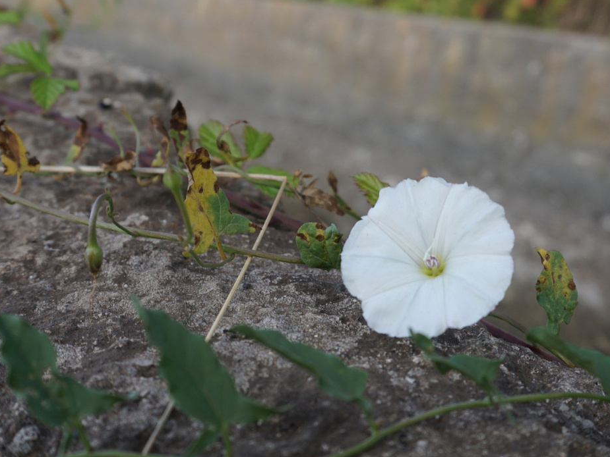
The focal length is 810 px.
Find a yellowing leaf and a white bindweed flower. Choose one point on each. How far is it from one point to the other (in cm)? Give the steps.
Yellowing leaf: at (210, 206), depth ≈ 15.2 cm
White bindweed flower: at (428, 258), depth ≈ 14.8 cm
Difference in the image plane ≈ 4.2 cm
Depth difference = 15.2 - 14.8 = 0.4 cm
Total distance = √(difference in the image plane² + depth difference²) = √(4.2² + 0.4²) = 4.2 cm
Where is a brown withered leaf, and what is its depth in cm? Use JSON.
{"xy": [14, 155], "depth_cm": 18.1}
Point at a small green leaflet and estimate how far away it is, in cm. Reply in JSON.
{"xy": [197, 380], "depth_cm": 11.2}
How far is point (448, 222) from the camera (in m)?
0.150
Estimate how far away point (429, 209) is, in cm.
15.0
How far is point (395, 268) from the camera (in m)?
0.145
